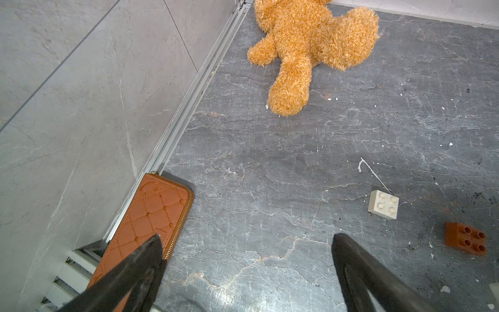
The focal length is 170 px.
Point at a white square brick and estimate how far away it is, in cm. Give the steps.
Pixel: (383, 203)
Opposite edges: (379, 215), (388, 193)
Apparent size = sqrt((388 - 379)^2 + (215 - 193)^2) = 24 px
Actual size ≈ 3.5 cm
Distance = focal length * actual size / apparent size = 170 * 3.5 / 24 = 24.8 cm
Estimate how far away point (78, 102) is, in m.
0.251
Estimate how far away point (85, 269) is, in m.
0.304
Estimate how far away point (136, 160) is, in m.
0.382
